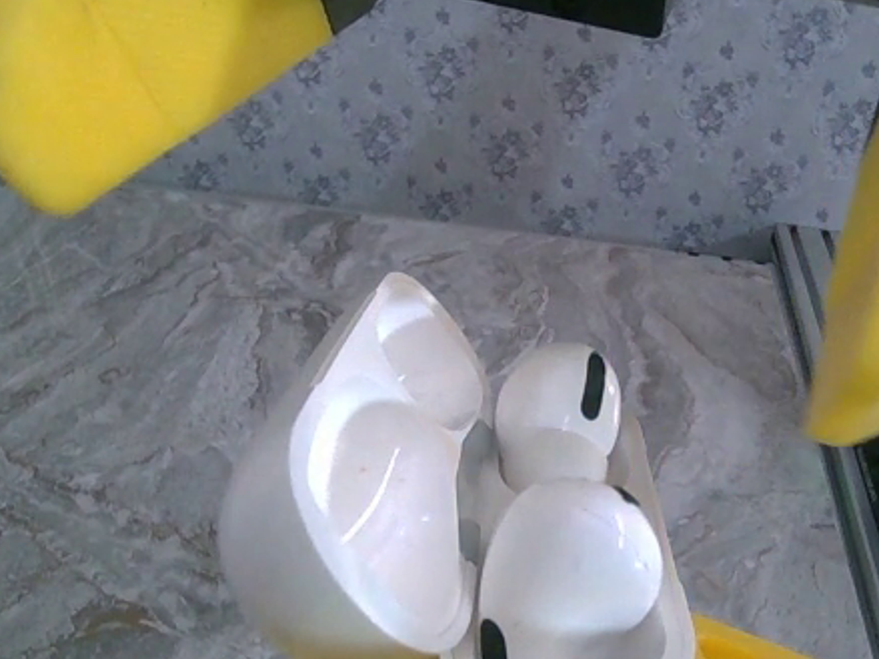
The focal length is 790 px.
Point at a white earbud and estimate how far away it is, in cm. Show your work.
Pixel: (571, 575)
Edges: (481, 586), (659, 586)
Span in pixels = 659 - 481 = 178 px
Physical span ≈ 1.5 cm
Distance = focal length · physical span / span in pixels = 790 · 1.5 / 178 = 6.7 cm
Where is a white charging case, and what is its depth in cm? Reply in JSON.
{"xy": [349, 495], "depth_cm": 6.2}
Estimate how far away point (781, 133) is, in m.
0.636
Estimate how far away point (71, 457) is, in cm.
42.2
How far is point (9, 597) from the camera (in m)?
0.355
